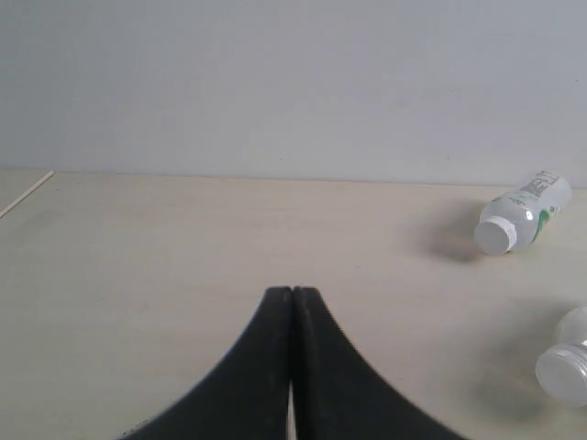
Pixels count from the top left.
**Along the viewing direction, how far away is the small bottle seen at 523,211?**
50.2 cm

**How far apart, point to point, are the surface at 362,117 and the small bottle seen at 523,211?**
25.4 cm

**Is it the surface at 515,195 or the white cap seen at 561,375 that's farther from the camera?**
The surface at 515,195

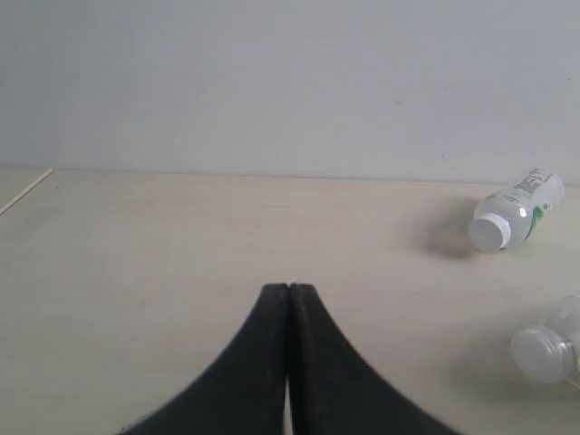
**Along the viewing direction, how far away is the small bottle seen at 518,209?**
50.1 cm

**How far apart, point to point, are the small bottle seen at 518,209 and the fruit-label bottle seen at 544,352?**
21.2 cm

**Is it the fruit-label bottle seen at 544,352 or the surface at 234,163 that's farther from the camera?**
The surface at 234,163

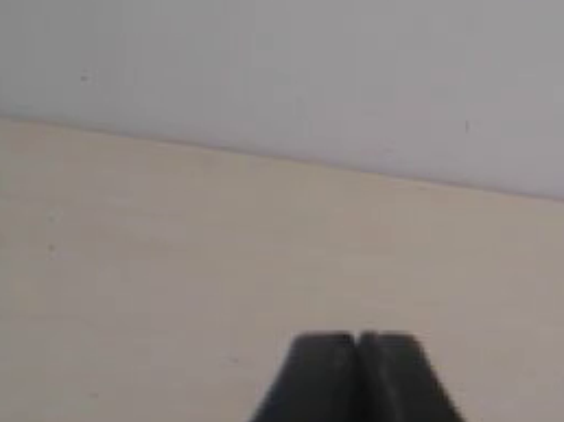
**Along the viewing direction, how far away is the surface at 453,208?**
70.3 cm

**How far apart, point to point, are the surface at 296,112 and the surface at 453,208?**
12.2 cm

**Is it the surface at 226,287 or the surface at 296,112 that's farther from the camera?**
The surface at 296,112

